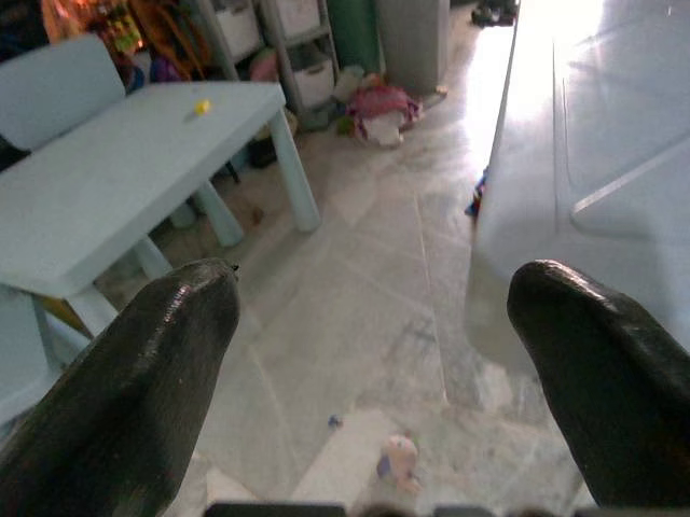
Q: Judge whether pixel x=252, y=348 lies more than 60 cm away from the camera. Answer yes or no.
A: yes
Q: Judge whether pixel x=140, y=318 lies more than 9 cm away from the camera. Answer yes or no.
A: no
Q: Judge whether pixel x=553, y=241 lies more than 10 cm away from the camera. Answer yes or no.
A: yes
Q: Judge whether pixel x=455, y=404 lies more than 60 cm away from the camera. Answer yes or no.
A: yes
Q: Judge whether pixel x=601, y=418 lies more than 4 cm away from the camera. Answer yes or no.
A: yes
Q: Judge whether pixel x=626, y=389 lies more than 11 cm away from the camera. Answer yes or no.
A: no
